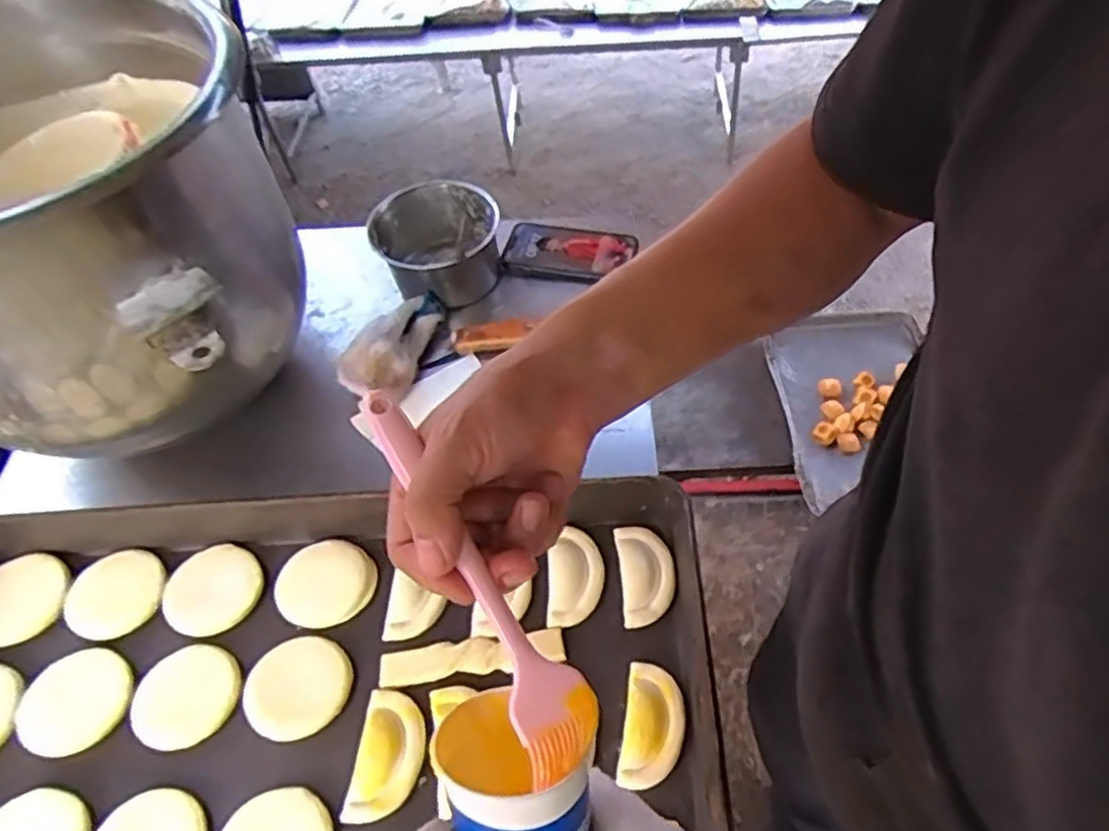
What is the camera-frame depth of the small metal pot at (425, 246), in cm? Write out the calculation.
Edge pixels: (366, 225), (499, 225)
Physical span parallel to the image plane ≈ 14.3 cm
Span in pixels = 499 - 366 = 133 px
Focal length ≈ 720 px
Distance = focal length × physical span / span in pixels = 720 × 14.3 / 133 = 77.4 cm
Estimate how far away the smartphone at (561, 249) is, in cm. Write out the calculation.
Edge pixels: (503, 247), (630, 260)
Physical span parallel to the image plane ≈ 14.5 cm
Span in pixels = √((630 - 503)² + (260 - 247)²) = 128 px
Distance = focal length × physical span / span in pixels = 720 × 14.5 / 128 = 81.6 cm
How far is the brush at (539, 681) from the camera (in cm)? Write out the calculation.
Edge pixels: (376, 391), (560, 783)
Physical span parallel to the image plane ≈ 19.3 cm
Span in pixels = √((560 - 376)² + (783 - 391)²) = 433 px
Distance = focal length × physical span / span in pixels = 720 × 19.3 / 433 = 32.1 cm
